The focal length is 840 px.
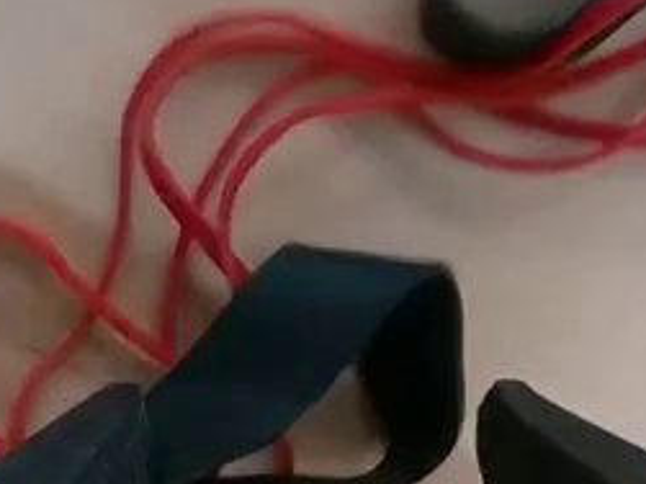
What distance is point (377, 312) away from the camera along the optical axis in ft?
0.379

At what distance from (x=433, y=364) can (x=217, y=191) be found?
0.041 meters

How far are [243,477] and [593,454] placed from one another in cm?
5.8

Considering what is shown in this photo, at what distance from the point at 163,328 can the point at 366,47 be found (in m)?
0.051

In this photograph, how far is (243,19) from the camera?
12.3cm

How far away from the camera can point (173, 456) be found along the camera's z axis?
0.357 ft

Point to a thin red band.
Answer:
(204, 163)

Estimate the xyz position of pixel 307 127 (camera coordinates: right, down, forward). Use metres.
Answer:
(-0.003, -0.017, 0.126)

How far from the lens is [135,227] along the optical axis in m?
0.124

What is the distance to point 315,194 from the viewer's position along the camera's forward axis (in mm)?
127

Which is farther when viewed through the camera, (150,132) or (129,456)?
(150,132)

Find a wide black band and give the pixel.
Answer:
[304,405]

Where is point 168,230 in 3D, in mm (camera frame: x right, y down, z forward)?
(-23, -2, 124)

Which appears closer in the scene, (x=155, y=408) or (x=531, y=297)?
(x=155, y=408)

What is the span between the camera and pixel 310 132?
0.126 meters

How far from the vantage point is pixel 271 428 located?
113mm

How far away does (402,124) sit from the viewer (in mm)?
128
